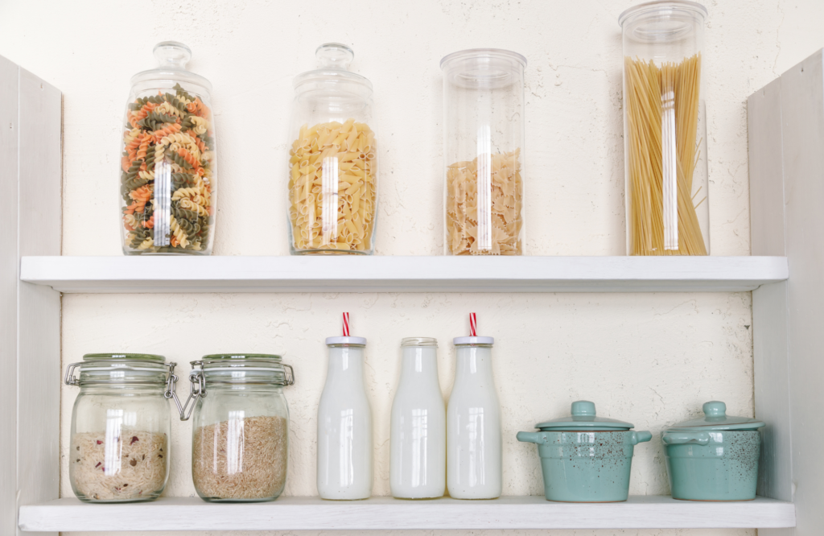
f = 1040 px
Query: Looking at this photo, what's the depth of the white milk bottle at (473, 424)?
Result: 1.30 m.
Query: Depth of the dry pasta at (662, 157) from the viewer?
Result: 1.32 m.
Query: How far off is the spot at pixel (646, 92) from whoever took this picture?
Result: 1.33 m.
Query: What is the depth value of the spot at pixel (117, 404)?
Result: 1.29 m.
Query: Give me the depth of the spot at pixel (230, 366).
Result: 1.31 m.
